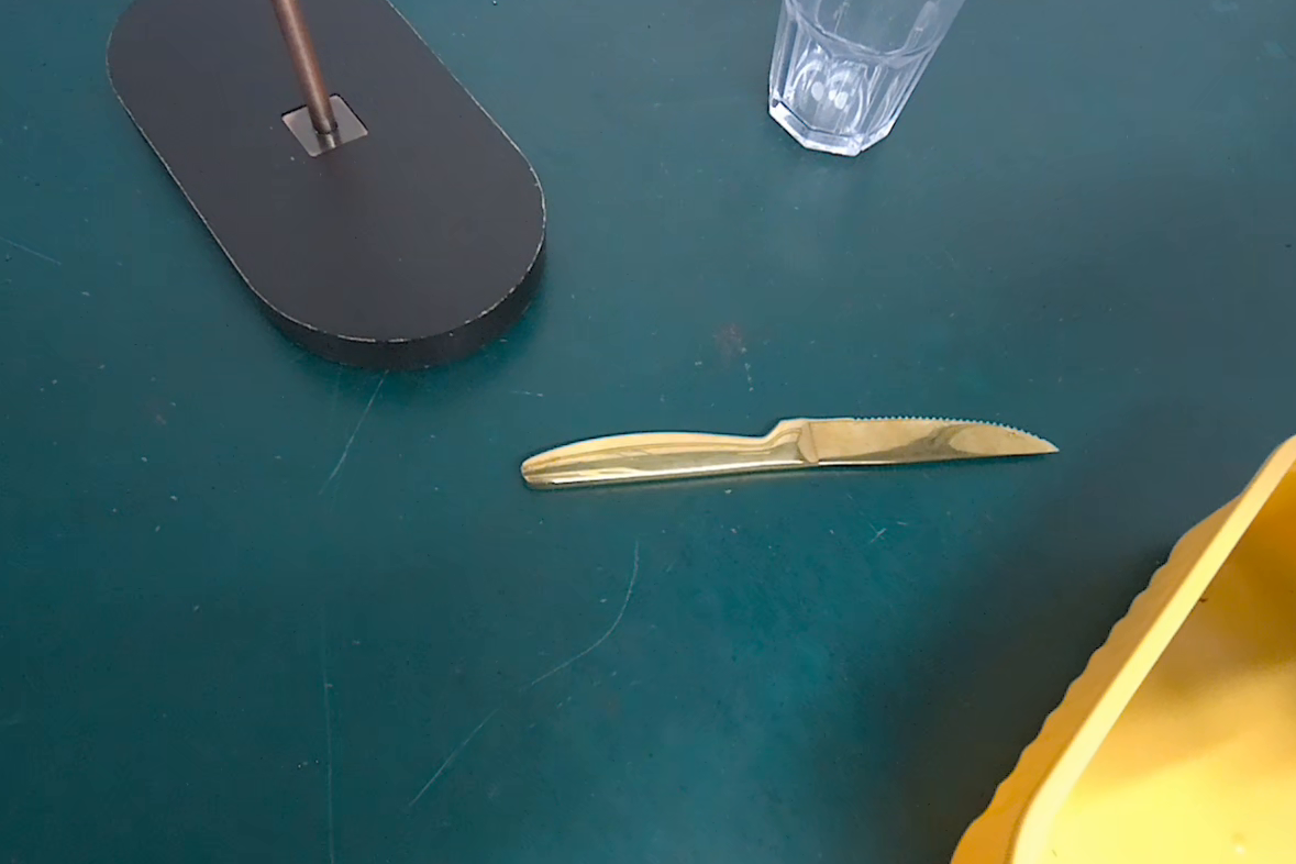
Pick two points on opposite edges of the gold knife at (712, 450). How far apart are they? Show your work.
Real size ≈ 20.3 cm
Endpoints: (523, 463), (1017, 430)
Size in pixels = sqrt((1017 - 523)^2 + (463 - 430)^2) = 495 px
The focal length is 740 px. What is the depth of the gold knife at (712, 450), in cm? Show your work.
Depth = focal length * real size / size in pixels = 740 * 20.3 / 495 = 30.3 cm
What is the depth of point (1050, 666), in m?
0.272
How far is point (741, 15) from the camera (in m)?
0.394
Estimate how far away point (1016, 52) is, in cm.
41.6
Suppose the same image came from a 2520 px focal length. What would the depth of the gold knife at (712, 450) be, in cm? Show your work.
Depth = focal length * real size / size in pixels = 2520 * 20.3 / 495 = 103.3 cm
